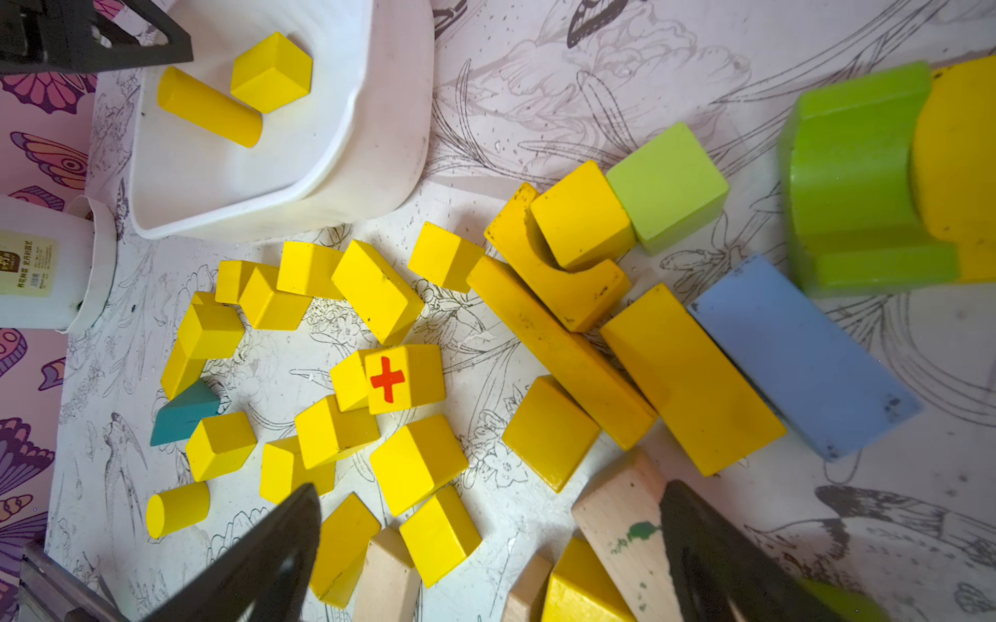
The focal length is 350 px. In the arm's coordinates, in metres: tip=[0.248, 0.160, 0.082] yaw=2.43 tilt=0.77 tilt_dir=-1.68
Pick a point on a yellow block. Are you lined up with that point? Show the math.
Yellow block: pixel (596, 385)
Where the gripper would land if lowered straight down: (547, 462)
Gap right in the image ~ 0.019 m
Gap up in the image ~ 0.028 m
Image right, in the arm's axes = (cos(yaw), sin(yaw)) = (cos(2.43), sin(2.43)) = (-0.757, 0.653)
Image up, in the arm's axes = (-sin(yaw), cos(yaw)) = (-0.653, -0.757)
Move = gap right * image right + gap up * image up = 0.019 * (-0.757, 0.653) + 0.028 * (-0.653, -0.757) = (-0.033, -0.009) m
New position = tip + move = (0.248, 0.160) + (-0.033, -0.009) = (0.215, 0.151) m
Distance to move = sqrt((-0.033)**2 + (-0.009)**2) = 0.034 m
Lined up (within 0.02 m)? 0.034 >= 0.02, so no
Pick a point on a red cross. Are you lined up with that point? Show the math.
Red cross: pixel (389, 379)
Where the gripper would land if lowered straight down: (547, 462)
Gap right in the image ~ -0.082 m
Gap up in the image ~ 0.027 m
Image right, in the arm's axes = (cos(yaw), sin(yaw)) = (cos(2.43), sin(2.43)) = (-0.757, 0.653)
Image up, in the arm's axes = (-sin(yaw), cos(yaw)) = (-0.653, -0.757)
Move = gap right * image right + gap up * image up = -0.082 * (-0.757, 0.653) + 0.027 * (-0.653, -0.757) = (0.044, -0.074) m
New position = tip + move = (0.248, 0.160) + (0.044, -0.074) = (0.292, 0.086) m
Distance to move = sqrt(0.044**2 + (-0.074)**2) = 0.086 m
Lined up (within 0.02 m)? 0.086 >= 0.02, so no
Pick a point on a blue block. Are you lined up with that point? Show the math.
Blue block: pixel (828, 387)
Where the gripper would land if lowered straight down: (547, 462)
Gap right in the image ~ 0.087 m
Gap up in the image ~ 0.029 m
Image right, in the arm's axes = (cos(yaw), sin(yaw)) = (cos(2.43), sin(2.43)) = (-0.757, 0.653)
Image up, in the arm's axes = (-sin(yaw), cos(yaw)) = (-0.653, -0.757)
Move = gap right * image right + gap up * image up = 0.087 * (-0.757, 0.653) + 0.029 * (-0.653, -0.757) = (-0.085, 0.035) m
New position = tip + move = (0.248, 0.160) + (-0.085, 0.035) = (0.163, 0.195) m
Distance to move = sqrt((-0.085)**2 + 0.035**2) = 0.092 m
Lined up (within 0.02 m)? 0.092 >= 0.02, so no
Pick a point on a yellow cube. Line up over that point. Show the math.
Yellow cube: pixel (271, 72)
Where the gripper would land if lowered straight down: (547, 462)
Gap right in the image ~ -0.201 m
Gap up in the image ~ 0.227 m
Image right, in the arm's axes = (cos(yaw), sin(yaw)) = (cos(2.43), sin(2.43)) = (-0.757, 0.653)
Image up, in the arm's axes = (-sin(yaw), cos(yaw)) = (-0.653, -0.757)
Move = gap right * image right + gap up * image up = -0.201 * (-0.757, 0.653) + 0.227 * (-0.653, -0.757) = (0.004, -0.303) m
New position = tip + move = (0.248, 0.160) + (0.004, -0.303) = (0.252, -0.143) m
Distance to move = sqrt(0.004**2 + (-0.303)**2) = 0.303 m
Lined up before moving (within 0.02 m)? 0.303 >= 0.02, so no
